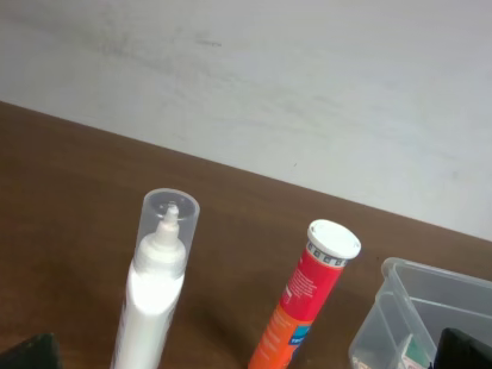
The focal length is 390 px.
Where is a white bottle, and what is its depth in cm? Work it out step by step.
Location: (172, 208)
Edge pixels: (127, 292), (175, 302)
Span in the image = √((175 − 127)² + (302 − 292)²) = 49 px
True span ≈ 2.6 cm
Distance from the camera = focal length × true span / span in the image = 390 × 2.6 / 49 = 20.7 cm
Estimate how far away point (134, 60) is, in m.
0.543
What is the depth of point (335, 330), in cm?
37.5
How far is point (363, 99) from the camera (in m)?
0.583
